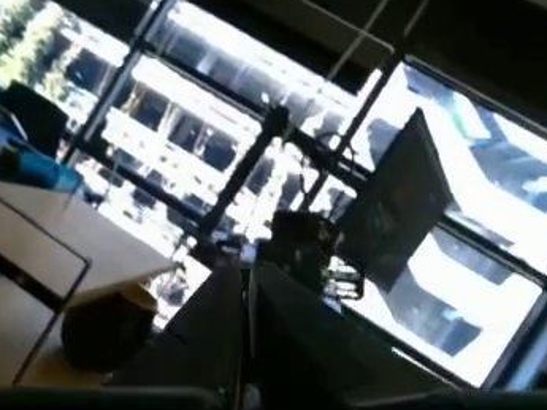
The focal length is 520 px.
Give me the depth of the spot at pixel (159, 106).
approximately 3.44 m
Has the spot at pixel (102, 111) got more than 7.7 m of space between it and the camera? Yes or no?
no
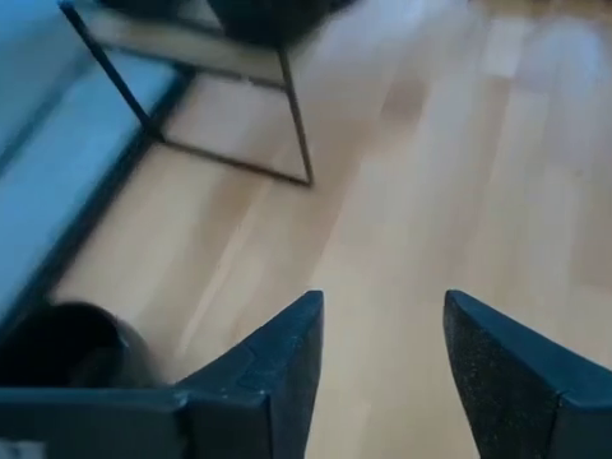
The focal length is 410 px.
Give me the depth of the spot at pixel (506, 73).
approximately 0.50 m
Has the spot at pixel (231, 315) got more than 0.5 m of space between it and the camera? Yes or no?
no
